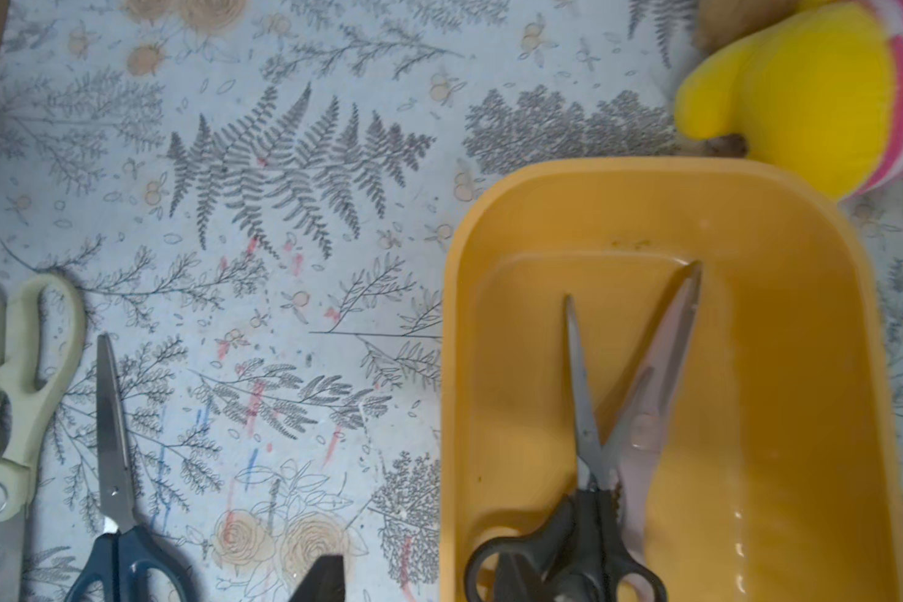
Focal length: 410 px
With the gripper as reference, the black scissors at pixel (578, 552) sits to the right.
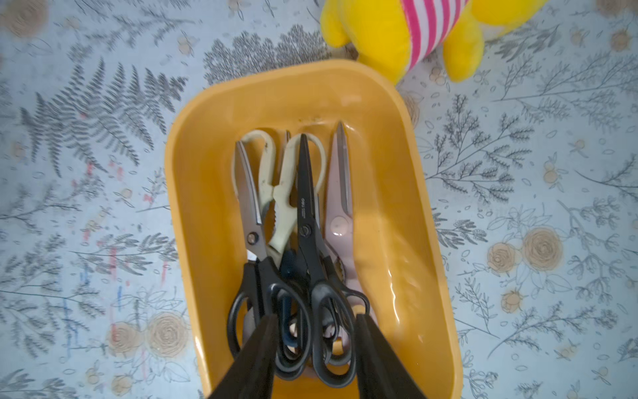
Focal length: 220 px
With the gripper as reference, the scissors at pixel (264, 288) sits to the left.
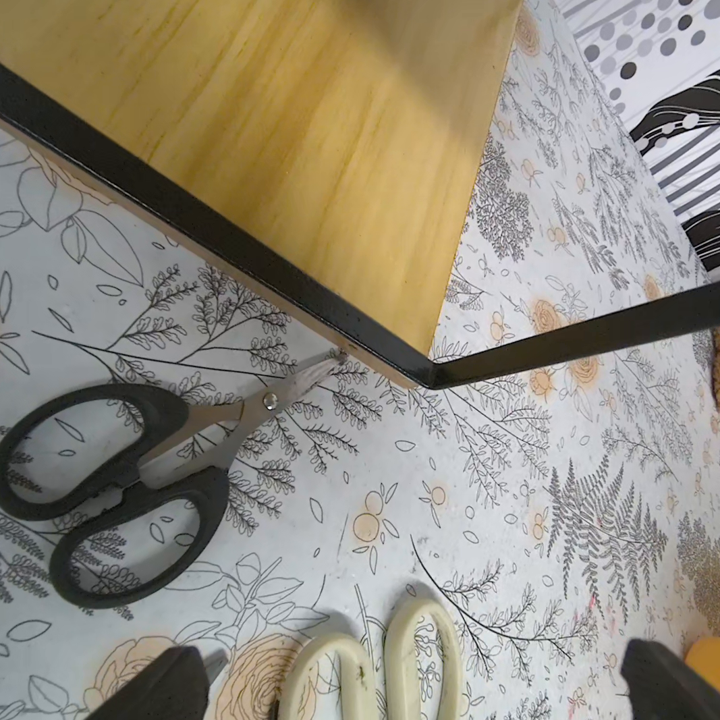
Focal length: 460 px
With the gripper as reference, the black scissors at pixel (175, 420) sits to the left.
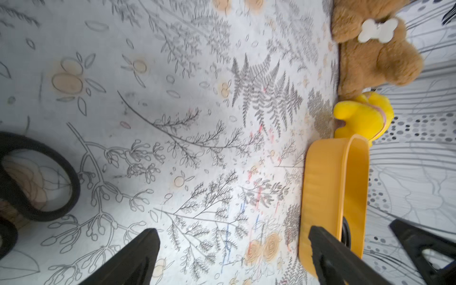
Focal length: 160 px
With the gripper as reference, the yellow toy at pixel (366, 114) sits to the right.
